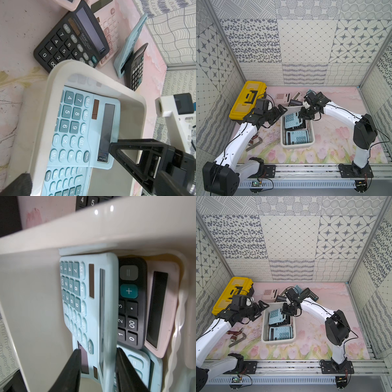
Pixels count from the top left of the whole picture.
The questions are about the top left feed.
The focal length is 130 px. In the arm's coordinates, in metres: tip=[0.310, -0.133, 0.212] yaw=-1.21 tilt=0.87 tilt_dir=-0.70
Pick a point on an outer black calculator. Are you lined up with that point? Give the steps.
Outer black calculator: pixel (70, 42)
Spot straight below the gripper: (12, 130)
Error right in the picture ≈ 0.102 m
Error up in the picture ≈ 0.156 m
Picture right, in the arm's axes = (cos(yaw), sin(yaw)) = (cos(-1.21), sin(-1.21)) = (0.353, -0.936)
Picture up, in the arm's axes = (-sin(yaw), cos(yaw)) = (0.936, 0.353)
Move = error right * picture right + error up * picture up = 0.102 * (0.353, -0.936) + 0.156 * (0.936, 0.353) = (0.182, -0.040) m
New position = tip + move = (0.310, -0.133) + (0.182, -0.040) = (0.492, -0.173) m
Length of the move = sqrt(0.182^2 + (-0.040)^2) = 0.186 m
Lined up (within 0.02 m)? 0.186 >= 0.02, so no
